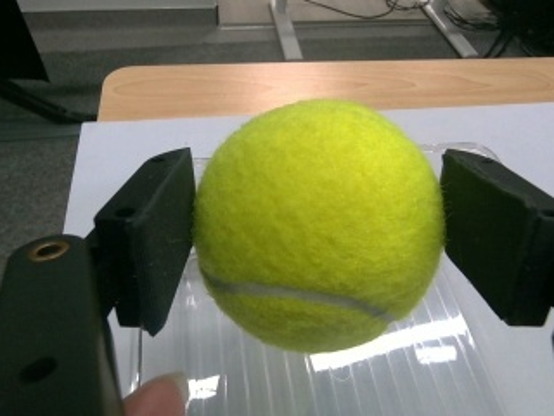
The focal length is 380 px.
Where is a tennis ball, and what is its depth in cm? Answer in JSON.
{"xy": [319, 208], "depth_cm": 6.8}
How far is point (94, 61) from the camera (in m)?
1.435
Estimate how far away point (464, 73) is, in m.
0.397
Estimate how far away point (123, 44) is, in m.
1.515
